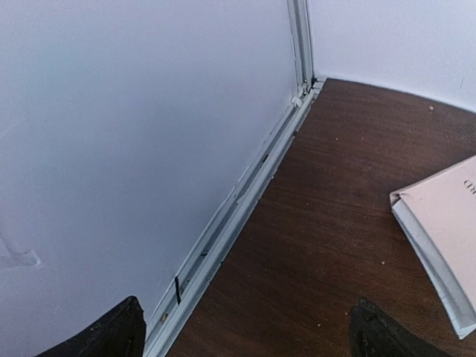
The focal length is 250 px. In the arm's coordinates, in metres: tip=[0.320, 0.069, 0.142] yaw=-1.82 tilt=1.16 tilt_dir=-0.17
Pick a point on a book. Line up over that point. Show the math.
Book: at (433, 210)
Going straight down, the gripper lands at: (273, 343)
Error right in the picture ~ 0.167 m
Error up in the picture ~ 0.090 m
Picture right, in the arm's axes = (cos(yaw), sin(yaw)) = (cos(-1.82), sin(-1.82)) = (-0.247, -0.969)
Picture up, in the arm's axes = (-sin(yaw), cos(yaw)) = (0.969, -0.247)
Move = error right * picture right + error up * picture up = 0.167 * (-0.247, -0.969) + 0.090 * (0.969, -0.247) = (0.046, -0.184) m
Target = tip + move = (0.320, 0.069) + (0.046, -0.184) = (0.366, -0.115) m
Length of the move = sqrt(0.046**2 + (-0.184)**2) = 0.190 m
Lined up before moving (within 0.02 m)? 0.190 >= 0.02, so no
